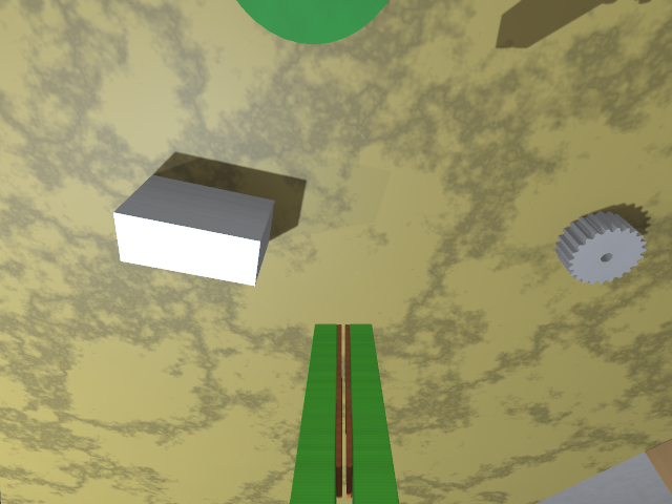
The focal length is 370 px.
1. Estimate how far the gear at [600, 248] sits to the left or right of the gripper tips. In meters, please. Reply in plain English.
The horizontal offset in the image from the tool tip to the gear at [600, 248] is 0.181 meters to the right.
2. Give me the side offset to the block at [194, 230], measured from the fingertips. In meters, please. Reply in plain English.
To line the gripper up with the block at [194, 230], it needs to move 0.089 meters to the left.
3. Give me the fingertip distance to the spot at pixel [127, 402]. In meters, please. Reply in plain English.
The gap from the gripper tips to the spot at pixel [127, 402] is around 0.433 meters.
